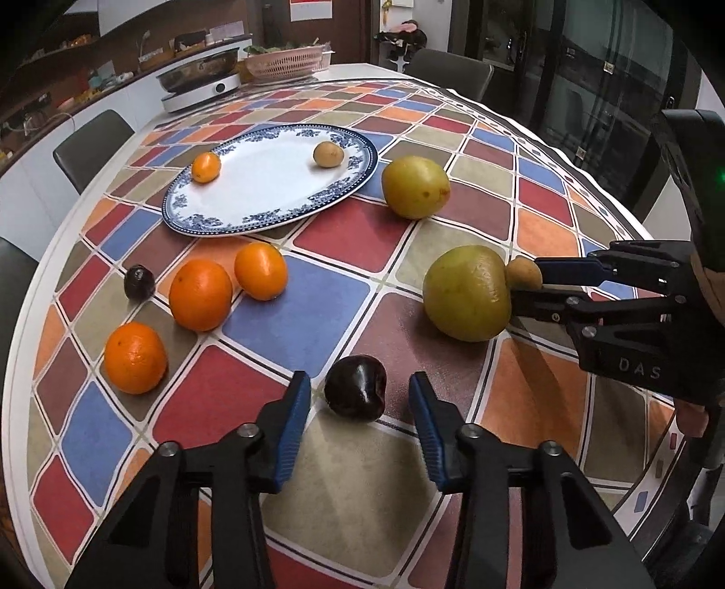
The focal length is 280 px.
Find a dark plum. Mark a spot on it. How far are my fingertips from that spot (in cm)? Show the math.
Where the fingertips would meet: at (359, 380), depth ~ 13.1 cm
Dark plum: at (355, 392), depth ~ 10.8 cm
Ahead = object depth - fingertip depth = 10.8 - 13.1 = -2.3 cm
Right of the fingertips ~ -0.2 cm
Down from the fingertips ~ -0.1 cm
Straight-line distance = sqrt(ahead**2 + right**2 + down**2) = sqrt((-2.3)**2 + (-0.2)**2 + (-0.1)**2) = 2.3 cm
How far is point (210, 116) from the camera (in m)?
0.425
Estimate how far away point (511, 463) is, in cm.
6.2
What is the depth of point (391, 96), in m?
0.436
